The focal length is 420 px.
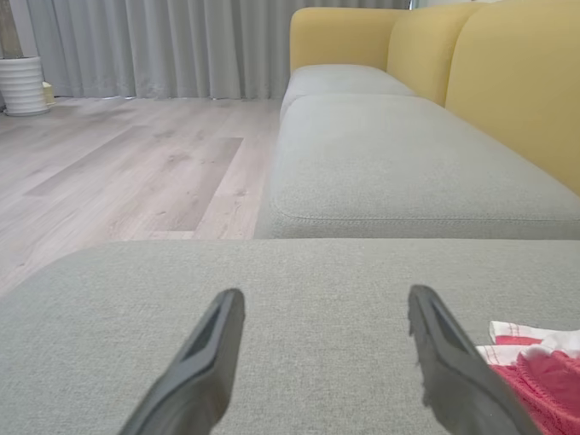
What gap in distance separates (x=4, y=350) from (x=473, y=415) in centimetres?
36.8

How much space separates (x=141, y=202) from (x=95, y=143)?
100.6 cm

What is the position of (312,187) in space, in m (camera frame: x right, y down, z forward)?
(0.038, -0.049, 0.690)

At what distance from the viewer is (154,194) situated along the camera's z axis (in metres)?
1.669

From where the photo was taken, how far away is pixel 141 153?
2193 millimetres

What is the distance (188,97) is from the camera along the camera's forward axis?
381.3 centimetres

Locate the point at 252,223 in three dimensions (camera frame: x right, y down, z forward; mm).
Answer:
(-123, 20, 1399)

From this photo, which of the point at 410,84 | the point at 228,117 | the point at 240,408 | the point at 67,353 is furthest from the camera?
the point at 228,117

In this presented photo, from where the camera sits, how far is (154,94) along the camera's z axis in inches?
150.16

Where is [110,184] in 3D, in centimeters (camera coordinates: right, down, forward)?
(-72.4, -12.9, 176.6)

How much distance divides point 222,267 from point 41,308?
16.2 cm

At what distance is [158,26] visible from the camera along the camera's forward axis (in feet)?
11.851

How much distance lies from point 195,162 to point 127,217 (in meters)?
0.651

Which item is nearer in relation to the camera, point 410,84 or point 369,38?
point 410,84

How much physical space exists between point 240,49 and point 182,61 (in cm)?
50.7

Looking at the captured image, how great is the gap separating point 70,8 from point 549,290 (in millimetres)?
4164

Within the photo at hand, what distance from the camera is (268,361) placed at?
284mm

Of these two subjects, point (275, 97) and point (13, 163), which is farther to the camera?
point (275, 97)

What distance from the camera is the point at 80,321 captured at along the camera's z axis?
0.348m

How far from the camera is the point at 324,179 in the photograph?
71.2 cm

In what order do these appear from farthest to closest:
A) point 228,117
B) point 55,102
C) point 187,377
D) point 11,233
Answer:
point 55,102 → point 228,117 → point 11,233 → point 187,377

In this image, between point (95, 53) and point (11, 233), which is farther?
point (95, 53)

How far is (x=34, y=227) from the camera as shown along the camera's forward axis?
4.608ft
